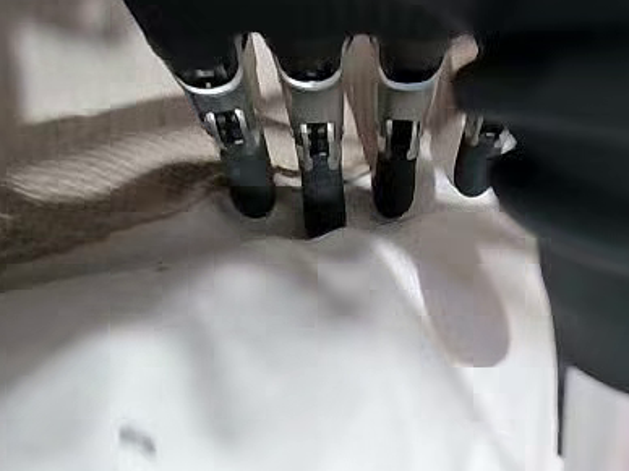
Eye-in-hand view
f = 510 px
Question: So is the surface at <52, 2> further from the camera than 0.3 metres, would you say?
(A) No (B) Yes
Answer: A

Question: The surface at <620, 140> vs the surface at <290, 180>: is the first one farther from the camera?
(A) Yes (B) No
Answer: B

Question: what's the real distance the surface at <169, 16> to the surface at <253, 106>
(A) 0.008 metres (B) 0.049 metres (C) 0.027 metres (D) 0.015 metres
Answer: B

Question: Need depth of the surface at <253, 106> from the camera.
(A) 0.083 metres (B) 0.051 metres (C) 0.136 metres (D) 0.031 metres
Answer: C

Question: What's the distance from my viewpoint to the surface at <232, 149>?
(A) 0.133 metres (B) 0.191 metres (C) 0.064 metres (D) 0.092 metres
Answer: A

